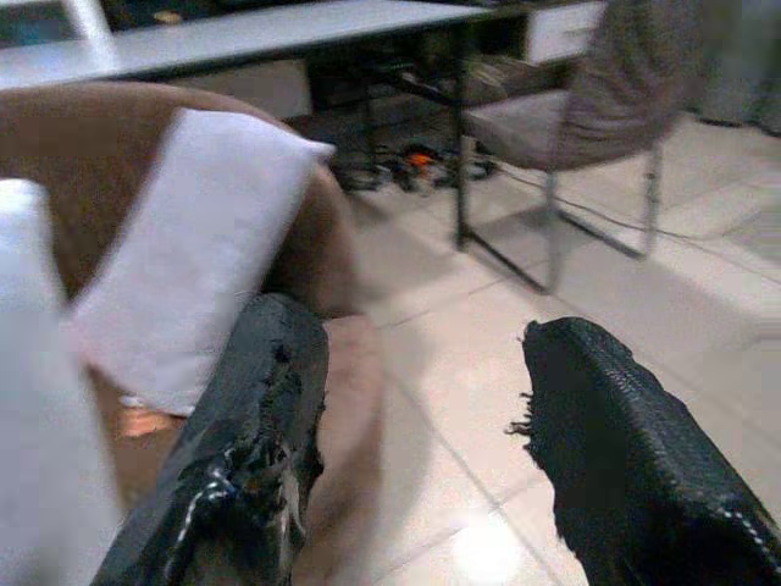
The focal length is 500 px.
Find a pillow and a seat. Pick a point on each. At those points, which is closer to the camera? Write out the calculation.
Pillow: at (150, 322), depth ~ 62.1 cm
Seat: at (630, 88), depth ~ 105.6 cm
Compare the depths: 62.1 < 105.6
Closer: pillow
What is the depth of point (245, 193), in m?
0.628
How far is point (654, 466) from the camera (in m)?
0.060
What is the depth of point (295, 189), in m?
0.643
